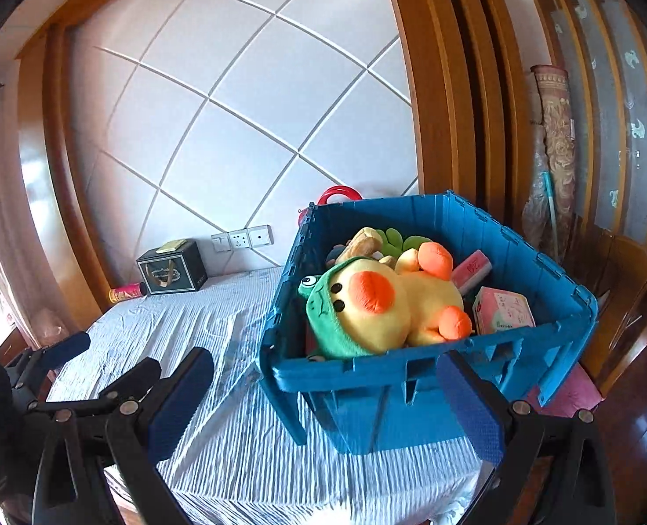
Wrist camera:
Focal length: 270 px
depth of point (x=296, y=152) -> ~93.5 cm
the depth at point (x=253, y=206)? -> ~101.8 cm
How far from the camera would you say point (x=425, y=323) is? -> ~25.1 cm
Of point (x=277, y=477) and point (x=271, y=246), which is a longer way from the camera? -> Point (x=271, y=246)
